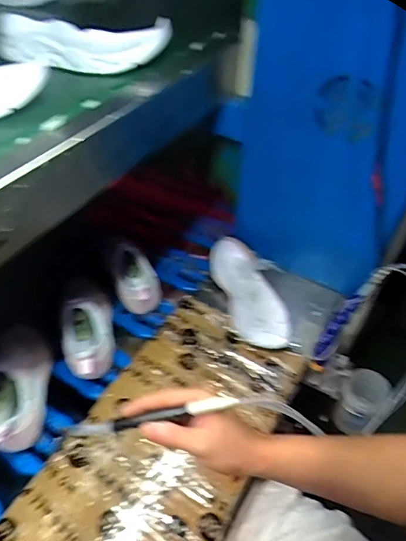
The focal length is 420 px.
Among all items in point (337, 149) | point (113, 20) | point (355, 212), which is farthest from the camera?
point (113, 20)

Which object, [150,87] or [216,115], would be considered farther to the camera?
[216,115]

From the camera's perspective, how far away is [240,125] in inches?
28.84

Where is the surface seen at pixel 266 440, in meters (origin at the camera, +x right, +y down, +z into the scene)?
(0.066, 0.175, 0.425)

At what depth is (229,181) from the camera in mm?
877

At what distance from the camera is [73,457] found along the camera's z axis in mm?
560

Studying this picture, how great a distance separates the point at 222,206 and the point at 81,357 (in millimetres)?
490

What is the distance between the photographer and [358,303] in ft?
2.057

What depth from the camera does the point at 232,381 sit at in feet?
2.146

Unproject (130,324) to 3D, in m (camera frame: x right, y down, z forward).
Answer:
(-0.136, 0.102, 0.776)

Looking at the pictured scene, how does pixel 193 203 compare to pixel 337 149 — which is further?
pixel 193 203

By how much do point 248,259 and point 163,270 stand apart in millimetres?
197

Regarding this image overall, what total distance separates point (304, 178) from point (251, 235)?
21.7 centimetres

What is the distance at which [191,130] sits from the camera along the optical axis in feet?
2.810

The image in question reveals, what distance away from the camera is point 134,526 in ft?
1.666

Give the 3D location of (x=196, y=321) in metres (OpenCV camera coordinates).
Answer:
(-0.012, 0.089, 0.723)

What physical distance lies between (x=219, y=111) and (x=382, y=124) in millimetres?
298

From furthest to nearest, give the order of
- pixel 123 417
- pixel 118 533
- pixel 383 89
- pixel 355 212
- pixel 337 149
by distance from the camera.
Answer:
pixel 355 212 → pixel 337 149 → pixel 383 89 → pixel 118 533 → pixel 123 417

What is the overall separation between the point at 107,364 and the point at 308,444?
0.370 m

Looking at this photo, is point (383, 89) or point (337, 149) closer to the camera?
point (383, 89)

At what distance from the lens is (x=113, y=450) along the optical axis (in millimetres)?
568

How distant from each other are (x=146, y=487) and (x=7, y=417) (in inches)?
8.37

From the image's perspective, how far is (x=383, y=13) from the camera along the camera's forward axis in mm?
513
